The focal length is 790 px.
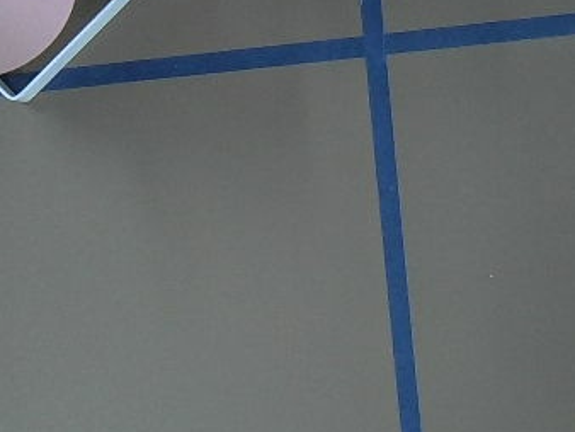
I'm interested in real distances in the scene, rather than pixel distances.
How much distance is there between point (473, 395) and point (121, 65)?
0.236 metres

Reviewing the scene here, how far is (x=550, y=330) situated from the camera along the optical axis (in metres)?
0.384

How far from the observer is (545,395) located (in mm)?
386

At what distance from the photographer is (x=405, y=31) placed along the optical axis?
1.241 feet

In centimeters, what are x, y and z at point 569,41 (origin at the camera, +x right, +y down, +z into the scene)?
(13.4, -8.3, 37.5)

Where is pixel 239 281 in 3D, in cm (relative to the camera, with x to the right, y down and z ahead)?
(-2.4, 3.2, 38.9)

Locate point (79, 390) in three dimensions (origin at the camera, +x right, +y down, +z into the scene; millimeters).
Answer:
(-104, 87, 395)

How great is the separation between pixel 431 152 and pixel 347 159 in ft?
0.132

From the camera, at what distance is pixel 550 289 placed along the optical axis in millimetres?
383

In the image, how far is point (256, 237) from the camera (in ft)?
1.270

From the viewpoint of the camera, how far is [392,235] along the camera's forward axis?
0.385 metres

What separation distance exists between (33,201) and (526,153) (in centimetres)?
24.1

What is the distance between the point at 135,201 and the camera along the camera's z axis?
1.274 ft

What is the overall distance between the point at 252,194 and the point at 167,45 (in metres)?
0.083

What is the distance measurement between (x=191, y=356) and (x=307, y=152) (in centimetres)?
11.6

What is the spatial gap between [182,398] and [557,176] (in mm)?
213

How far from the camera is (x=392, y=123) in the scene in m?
0.381

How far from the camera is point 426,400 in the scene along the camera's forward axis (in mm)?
389
